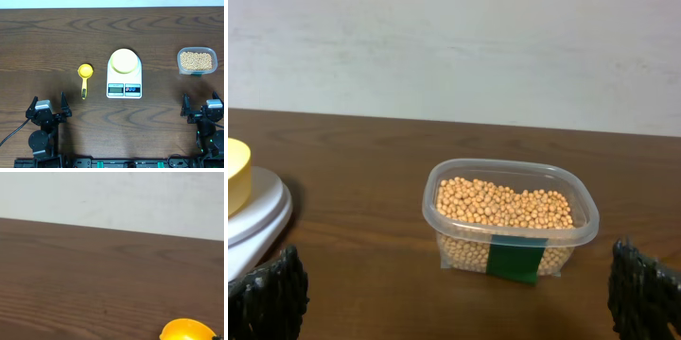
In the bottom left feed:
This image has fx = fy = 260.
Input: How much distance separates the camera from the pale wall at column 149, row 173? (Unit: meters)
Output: 0.562
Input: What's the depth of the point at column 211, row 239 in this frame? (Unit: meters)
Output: 0.629
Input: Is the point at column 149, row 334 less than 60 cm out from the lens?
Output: Yes
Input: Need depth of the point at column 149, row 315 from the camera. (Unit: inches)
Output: 14.1
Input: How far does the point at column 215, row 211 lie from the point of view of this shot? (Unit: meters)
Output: 0.594
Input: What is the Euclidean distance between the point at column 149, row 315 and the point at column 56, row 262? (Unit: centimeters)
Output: 19.5
